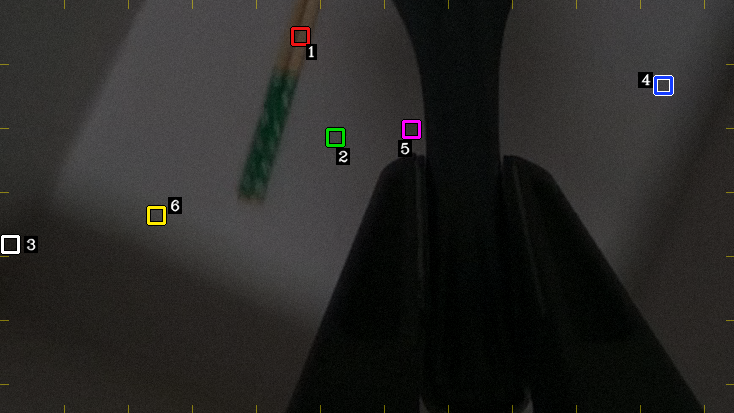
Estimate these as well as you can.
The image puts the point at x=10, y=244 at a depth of three hundred twenty-two millimetres.
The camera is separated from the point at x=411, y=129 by three hundred fifteen millimetres.
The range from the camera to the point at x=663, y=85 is three hundred ten millimetres.
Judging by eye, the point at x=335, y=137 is three hundred twenty millimetres from the camera.
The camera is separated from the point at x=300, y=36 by three hundred eighteen millimetres.
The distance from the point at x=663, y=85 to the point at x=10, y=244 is three hundred seventy-nine millimetres.
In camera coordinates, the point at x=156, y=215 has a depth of three hundred twenty-five millimetres.
